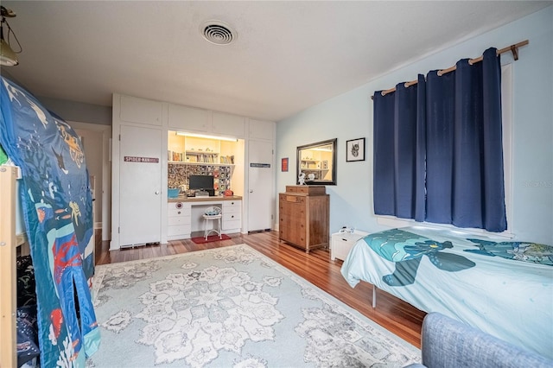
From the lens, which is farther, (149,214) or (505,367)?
(149,214)

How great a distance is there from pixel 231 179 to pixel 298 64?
346 centimetres

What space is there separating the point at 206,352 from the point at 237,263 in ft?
5.59

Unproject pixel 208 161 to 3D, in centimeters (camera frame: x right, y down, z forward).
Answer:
(-157, -51, 525)

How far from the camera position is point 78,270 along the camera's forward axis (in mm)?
1450

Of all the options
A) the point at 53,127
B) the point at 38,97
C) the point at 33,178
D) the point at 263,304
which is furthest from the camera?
the point at 38,97

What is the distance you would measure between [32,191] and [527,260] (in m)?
2.96

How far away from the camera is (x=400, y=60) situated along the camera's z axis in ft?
9.13

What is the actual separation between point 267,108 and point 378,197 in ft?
9.06

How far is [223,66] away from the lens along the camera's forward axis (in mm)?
2912

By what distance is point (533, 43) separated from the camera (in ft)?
6.52

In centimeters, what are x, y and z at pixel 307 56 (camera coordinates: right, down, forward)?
(36, -150, 267)

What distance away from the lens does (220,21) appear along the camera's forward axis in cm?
209

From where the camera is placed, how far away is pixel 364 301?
2285 millimetres

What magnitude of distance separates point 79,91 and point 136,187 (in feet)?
5.94

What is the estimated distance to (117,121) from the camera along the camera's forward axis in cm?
390

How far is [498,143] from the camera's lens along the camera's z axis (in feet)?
6.70

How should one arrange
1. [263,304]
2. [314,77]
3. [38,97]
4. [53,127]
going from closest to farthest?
[53,127]
[263,304]
[314,77]
[38,97]

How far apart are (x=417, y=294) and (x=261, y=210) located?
402 centimetres

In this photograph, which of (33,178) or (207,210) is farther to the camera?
(207,210)

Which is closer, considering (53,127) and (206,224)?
(53,127)

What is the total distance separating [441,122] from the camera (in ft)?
8.11

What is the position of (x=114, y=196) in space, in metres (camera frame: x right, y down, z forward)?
(-2.80, 0.22, 3.93)
